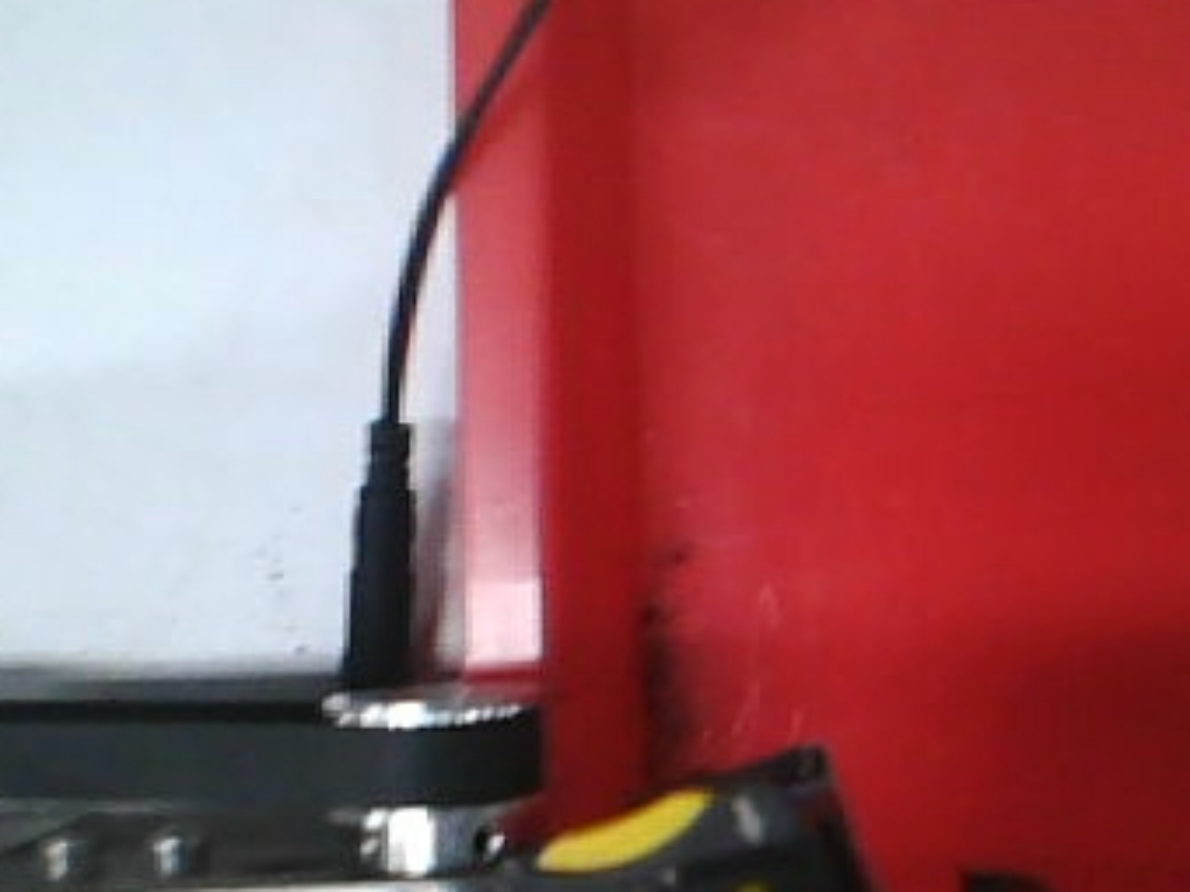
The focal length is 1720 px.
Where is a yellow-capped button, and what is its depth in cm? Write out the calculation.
Position in the image: (589, 851)
Edge pixels: (544, 870), (710, 804)
Apparent size = sqrt((710 - 544)^2 + (870 - 804)^2) = 179 px
True size: about 1.3 cm
Depth = focal length * true size / apparent size = 1720 * 1.3 / 179 = 12.5 cm
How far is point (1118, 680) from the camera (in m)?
0.265
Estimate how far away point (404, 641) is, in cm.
26.1
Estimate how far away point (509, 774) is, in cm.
20.6
